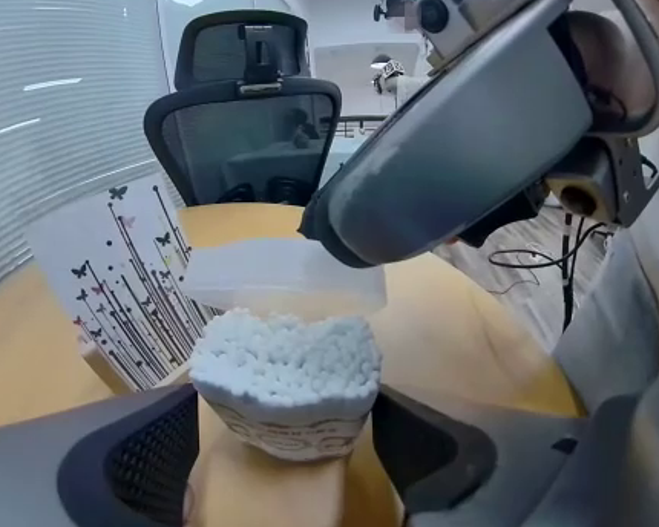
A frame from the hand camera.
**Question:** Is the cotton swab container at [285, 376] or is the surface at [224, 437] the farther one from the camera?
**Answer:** surface at [224, 437]

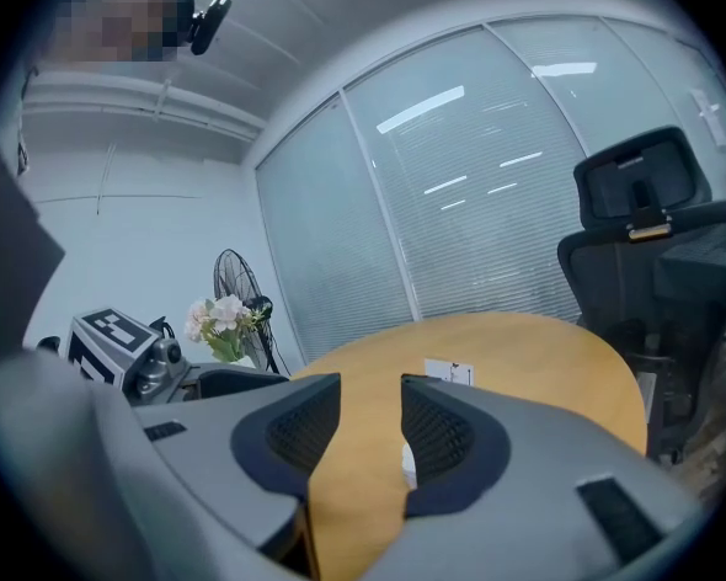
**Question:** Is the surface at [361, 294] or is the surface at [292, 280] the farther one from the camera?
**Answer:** surface at [292, 280]

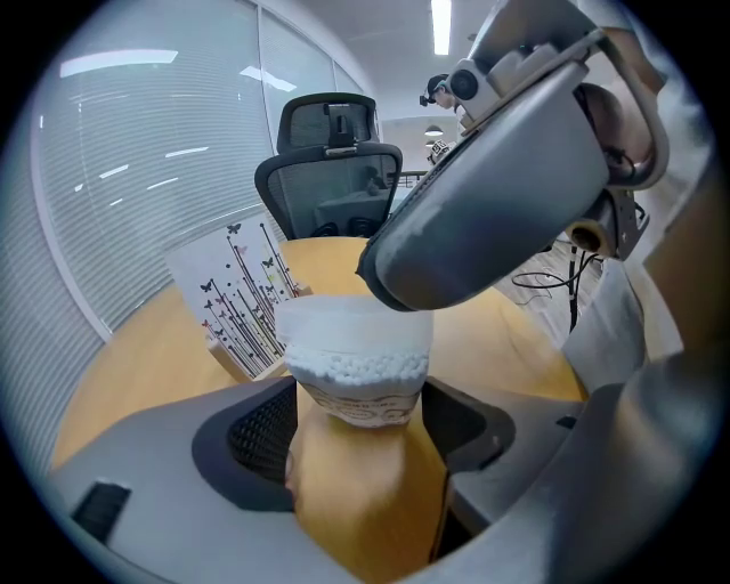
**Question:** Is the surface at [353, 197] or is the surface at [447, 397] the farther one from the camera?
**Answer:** surface at [353, 197]

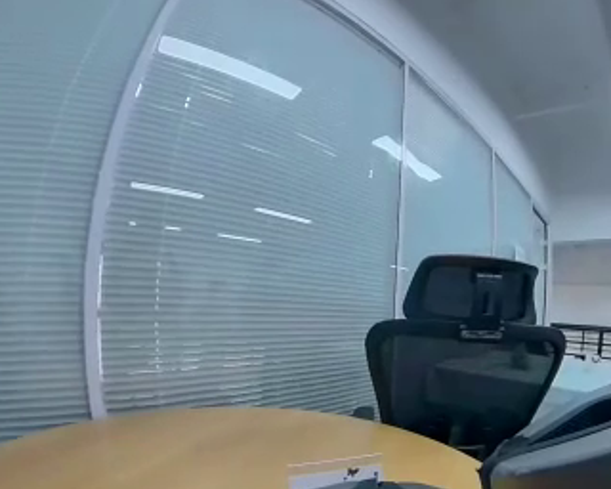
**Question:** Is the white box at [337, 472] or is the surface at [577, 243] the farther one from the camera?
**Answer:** surface at [577, 243]

